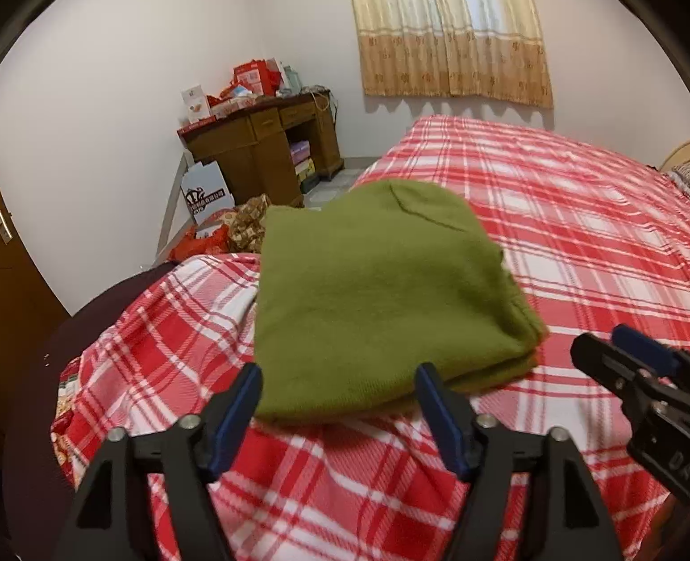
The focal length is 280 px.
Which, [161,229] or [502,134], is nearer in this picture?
[502,134]

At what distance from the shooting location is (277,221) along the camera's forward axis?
272 millimetres

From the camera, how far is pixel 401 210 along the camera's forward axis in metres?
0.252

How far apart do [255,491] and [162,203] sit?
1.659m

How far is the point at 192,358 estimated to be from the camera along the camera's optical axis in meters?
0.198

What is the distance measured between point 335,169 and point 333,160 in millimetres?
88

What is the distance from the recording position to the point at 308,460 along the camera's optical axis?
0.128 meters

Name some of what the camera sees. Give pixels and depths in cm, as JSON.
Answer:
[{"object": "green knit garment", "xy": [380, 295], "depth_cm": 17.1}, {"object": "white box", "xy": [205, 192], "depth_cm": 145.2}, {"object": "wooden desk", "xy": [263, 142], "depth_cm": 132.8}]

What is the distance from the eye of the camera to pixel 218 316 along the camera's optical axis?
0.709 ft

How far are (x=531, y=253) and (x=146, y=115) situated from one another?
178.4 centimetres

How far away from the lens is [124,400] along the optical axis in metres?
0.170

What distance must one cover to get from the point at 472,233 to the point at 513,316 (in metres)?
0.070

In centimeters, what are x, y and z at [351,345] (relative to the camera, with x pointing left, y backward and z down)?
(-0.4, -15.4, 3.7)

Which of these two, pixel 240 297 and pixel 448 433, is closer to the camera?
pixel 448 433

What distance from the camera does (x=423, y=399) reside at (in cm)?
9.7

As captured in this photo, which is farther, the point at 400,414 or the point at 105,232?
the point at 105,232

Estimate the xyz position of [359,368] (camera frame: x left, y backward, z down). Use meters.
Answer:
(-0.008, -0.143, 0.048)

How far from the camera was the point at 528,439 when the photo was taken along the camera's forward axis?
0.063m
